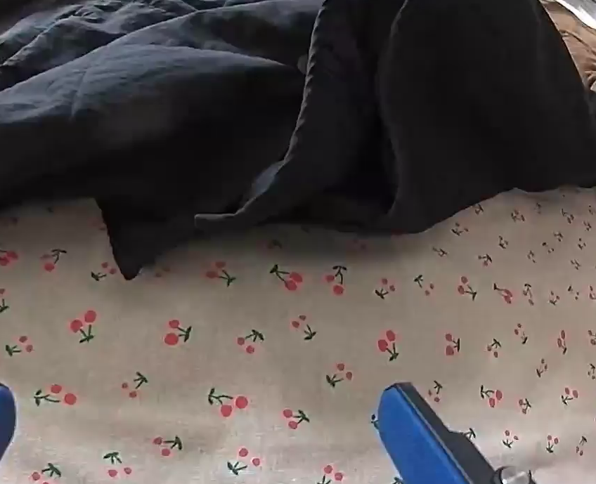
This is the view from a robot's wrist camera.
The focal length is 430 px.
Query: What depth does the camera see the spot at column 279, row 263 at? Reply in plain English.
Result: The spot at column 279, row 263 sits 9.3 inches from the camera.
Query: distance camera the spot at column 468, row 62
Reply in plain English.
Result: The spot at column 468, row 62 sits 9.5 inches from the camera.
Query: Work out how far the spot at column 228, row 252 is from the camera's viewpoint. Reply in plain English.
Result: From where the picture was taken, the spot at column 228, row 252 is about 9.2 inches away.
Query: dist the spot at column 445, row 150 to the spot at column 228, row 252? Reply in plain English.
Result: From the spot at column 445, row 150 to the spot at column 228, row 252 it is 6.0 inches.
